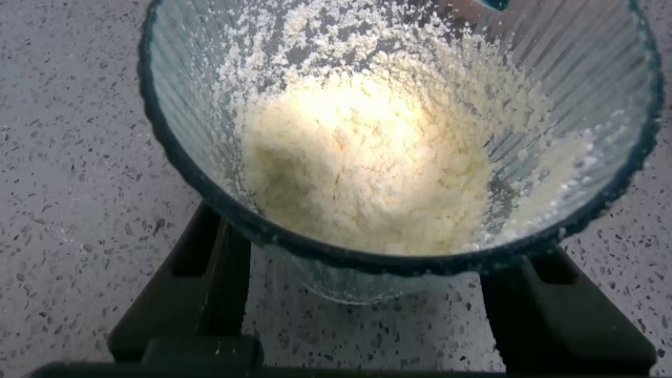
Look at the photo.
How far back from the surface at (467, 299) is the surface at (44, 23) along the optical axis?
0.072 m, approximately.

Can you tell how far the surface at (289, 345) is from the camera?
It's about 0.135 m away.

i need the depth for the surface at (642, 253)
0.149 m from the camera.

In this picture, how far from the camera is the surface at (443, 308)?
Maybe 0.140 m.

